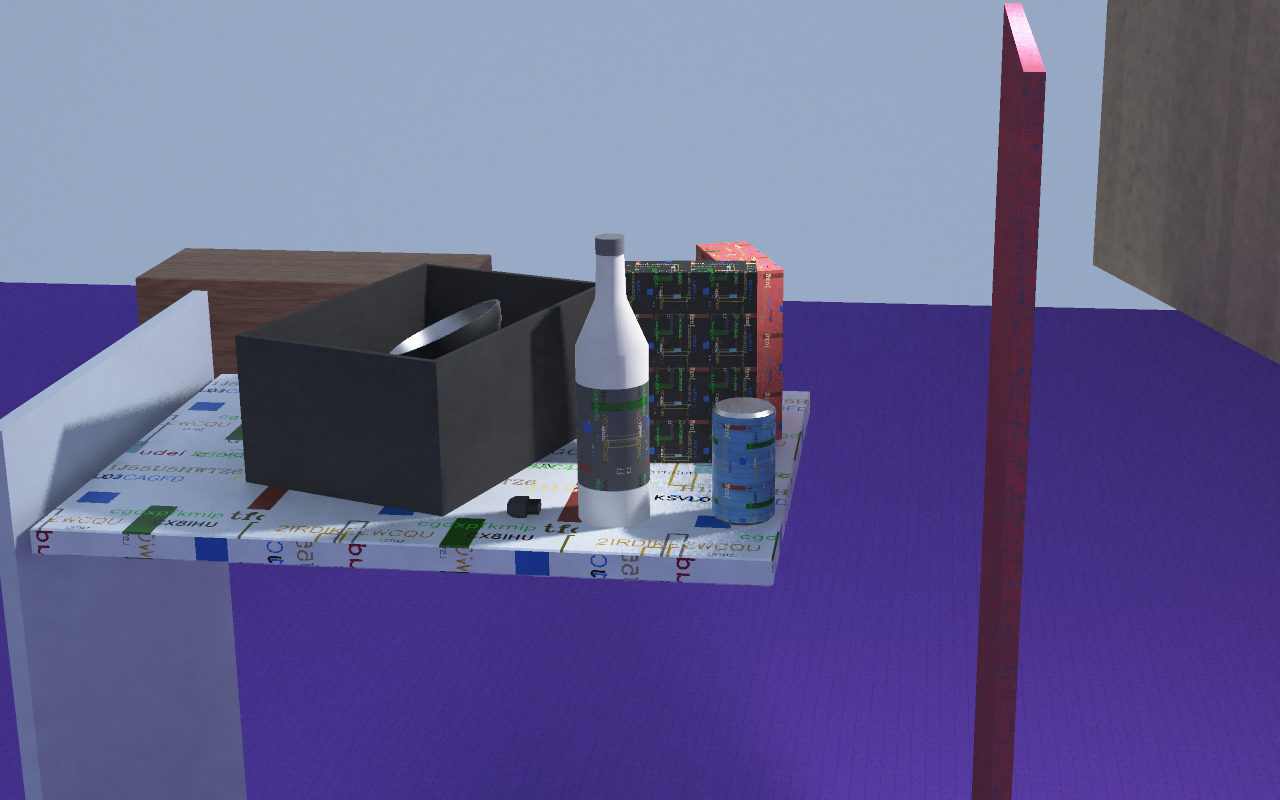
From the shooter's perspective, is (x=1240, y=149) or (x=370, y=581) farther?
(x=1240, y=149)

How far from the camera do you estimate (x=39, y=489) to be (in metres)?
2.141

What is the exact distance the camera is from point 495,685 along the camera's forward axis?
391.9 cm

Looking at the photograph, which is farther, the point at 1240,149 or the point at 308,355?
the point at 1240,149

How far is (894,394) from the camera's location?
5.773m

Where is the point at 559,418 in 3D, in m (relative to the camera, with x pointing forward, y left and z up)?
(2.312, 0.094, -0.022)

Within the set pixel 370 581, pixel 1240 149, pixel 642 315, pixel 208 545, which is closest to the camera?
pixel 208 545

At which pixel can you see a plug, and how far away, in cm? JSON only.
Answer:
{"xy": [523, 506], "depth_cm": 209.4}

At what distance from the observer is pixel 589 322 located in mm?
2030

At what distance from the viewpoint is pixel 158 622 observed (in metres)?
2.488

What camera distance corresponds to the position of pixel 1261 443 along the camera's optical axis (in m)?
5.303

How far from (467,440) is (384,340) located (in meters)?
0.334

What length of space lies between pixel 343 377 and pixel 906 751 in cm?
183.6

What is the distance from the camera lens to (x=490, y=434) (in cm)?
217.5

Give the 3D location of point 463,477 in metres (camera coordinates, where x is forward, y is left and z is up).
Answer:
(2.135, 0.190, -0.083)

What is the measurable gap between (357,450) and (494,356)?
0.179 m

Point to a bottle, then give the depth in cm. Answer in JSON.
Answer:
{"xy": [612, 400], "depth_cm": 202.8}

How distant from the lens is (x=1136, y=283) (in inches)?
274.10

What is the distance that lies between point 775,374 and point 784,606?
2.026 m
